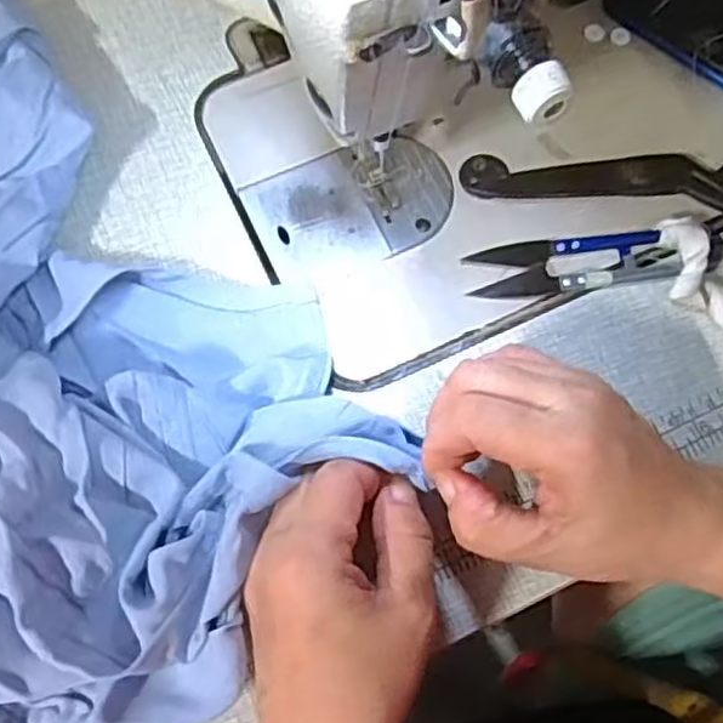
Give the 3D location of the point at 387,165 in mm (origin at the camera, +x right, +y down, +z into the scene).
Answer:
(13, -96, 401)

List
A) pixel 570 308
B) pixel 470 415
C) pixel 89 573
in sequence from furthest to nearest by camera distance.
pixel 570 308 > pixel 89 573 > pixel 470 415

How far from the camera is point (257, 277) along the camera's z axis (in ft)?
1.261

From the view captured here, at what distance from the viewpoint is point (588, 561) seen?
0.280m

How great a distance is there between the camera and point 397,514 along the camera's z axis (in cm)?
29.7

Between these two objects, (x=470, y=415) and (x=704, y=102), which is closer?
(x=470, y=415)

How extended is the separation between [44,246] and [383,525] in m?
0.202

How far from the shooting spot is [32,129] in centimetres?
38.1

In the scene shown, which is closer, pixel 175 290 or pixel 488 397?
pixel 488 397

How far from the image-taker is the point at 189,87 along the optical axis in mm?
421

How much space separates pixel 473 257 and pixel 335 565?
17.3cm

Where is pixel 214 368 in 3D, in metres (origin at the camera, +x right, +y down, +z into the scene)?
(-0.065, 0.003, 0.366)

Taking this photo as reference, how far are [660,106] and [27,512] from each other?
1.131 ft

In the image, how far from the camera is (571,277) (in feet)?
1.222

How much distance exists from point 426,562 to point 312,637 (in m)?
0.048

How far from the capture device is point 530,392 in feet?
0.921

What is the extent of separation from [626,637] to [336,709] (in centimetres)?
29.4

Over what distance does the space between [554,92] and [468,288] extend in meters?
0.130

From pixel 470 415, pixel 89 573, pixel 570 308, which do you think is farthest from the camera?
pixel 570 308

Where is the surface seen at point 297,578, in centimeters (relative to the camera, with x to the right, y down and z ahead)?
(-2.1, 7.3, 27.1)

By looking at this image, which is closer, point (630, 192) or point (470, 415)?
point (470, 415)

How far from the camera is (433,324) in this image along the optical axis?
37.4 cm

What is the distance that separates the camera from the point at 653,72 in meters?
0.408
